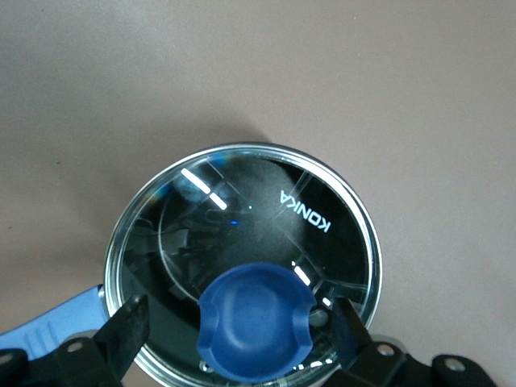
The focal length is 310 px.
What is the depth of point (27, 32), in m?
0.23
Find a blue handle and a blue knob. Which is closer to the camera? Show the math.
Blue handle: at (47, 332), depth ≈ 18.7 cm
Blue knob: at (256, 323), depth ≈ 15.3 cm
Compare the depths: 15.3 < 18.7
Closer to the camera: blue knob
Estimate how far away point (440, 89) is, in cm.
27.3
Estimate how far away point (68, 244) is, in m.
0.26
